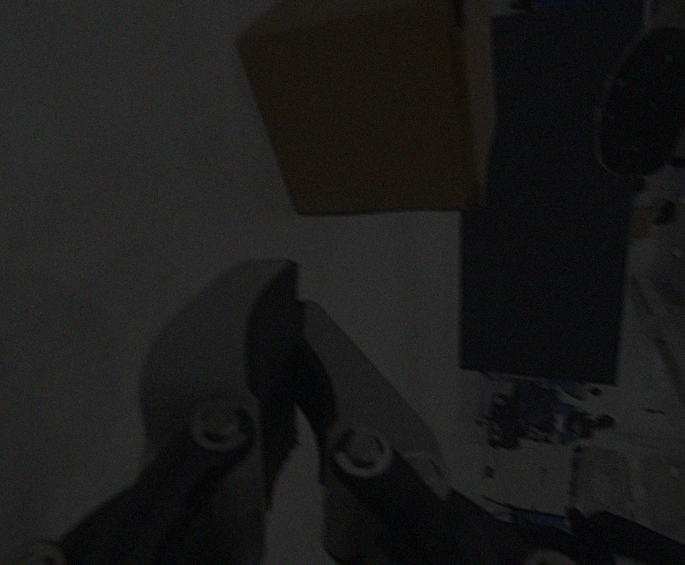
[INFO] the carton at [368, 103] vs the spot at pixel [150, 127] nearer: the spot at pixel [150, 127]
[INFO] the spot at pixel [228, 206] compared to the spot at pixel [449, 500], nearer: the spot at pixel [449, 500]
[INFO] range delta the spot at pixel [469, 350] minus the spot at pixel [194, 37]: 106 cm
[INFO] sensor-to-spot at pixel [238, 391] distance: 9 cm
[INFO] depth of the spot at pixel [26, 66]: 13 cm
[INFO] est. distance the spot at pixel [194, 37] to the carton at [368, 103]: 7 cm
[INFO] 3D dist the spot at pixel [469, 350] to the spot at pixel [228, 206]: 111 cm
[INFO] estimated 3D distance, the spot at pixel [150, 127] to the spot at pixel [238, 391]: 11 cm
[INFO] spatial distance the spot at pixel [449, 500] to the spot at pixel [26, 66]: 14 cm
